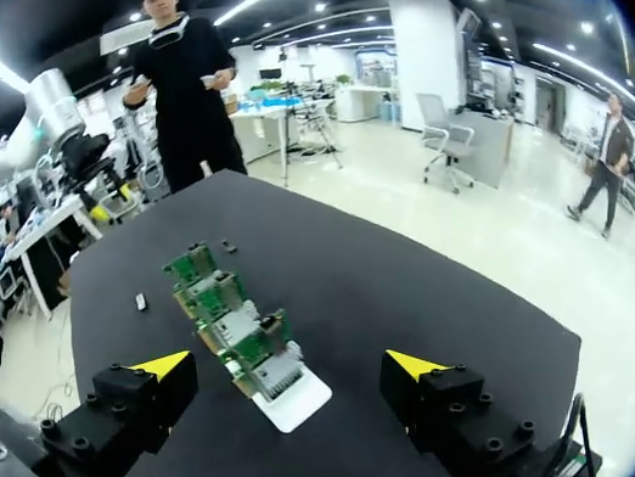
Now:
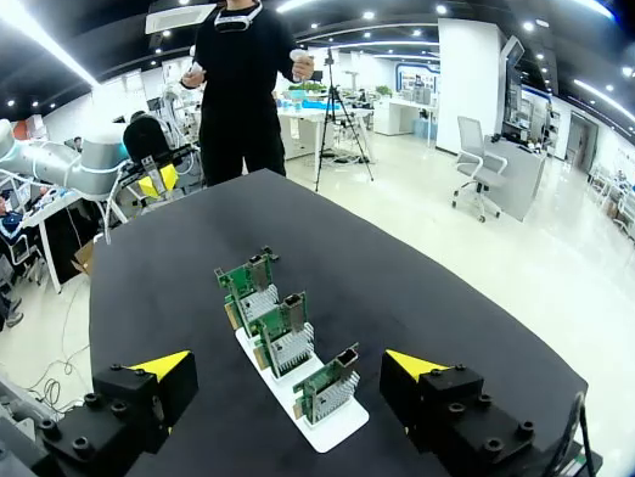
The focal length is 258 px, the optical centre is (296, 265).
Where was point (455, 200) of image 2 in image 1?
[426, 176]
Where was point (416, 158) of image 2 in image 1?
[383, 141]
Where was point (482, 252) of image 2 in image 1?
[459, 223]
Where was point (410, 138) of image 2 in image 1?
[375, 122]
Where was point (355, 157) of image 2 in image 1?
[322, 148]
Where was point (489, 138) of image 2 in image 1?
[453, 110]
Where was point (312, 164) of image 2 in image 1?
[279, 161]
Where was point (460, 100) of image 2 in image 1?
[420, 78]
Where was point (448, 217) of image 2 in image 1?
[421, 193]
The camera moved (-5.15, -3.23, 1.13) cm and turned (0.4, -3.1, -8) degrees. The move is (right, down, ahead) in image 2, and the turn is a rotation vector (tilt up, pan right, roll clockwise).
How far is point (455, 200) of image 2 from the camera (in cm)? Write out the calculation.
Same point in image 1: (426, 176)
Lens distortion: too large to triangulate
Depth ≈ 216.7 cm
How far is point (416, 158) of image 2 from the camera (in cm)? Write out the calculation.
Same point in image 1: (383, 141)
Lens distortion: too large to triangulate
Depth ≈ 322.5 cm
